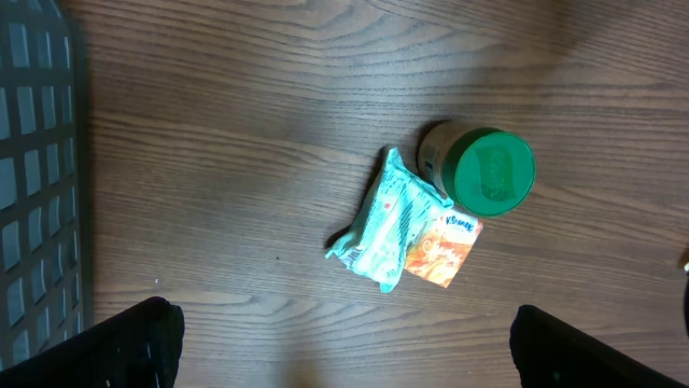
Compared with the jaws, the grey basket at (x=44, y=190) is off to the left.
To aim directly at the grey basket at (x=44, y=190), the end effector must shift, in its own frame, down.
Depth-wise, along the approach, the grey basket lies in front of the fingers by 12.6 centimetres.
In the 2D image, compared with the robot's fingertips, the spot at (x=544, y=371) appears lower.
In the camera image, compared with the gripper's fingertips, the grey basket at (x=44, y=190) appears higher.
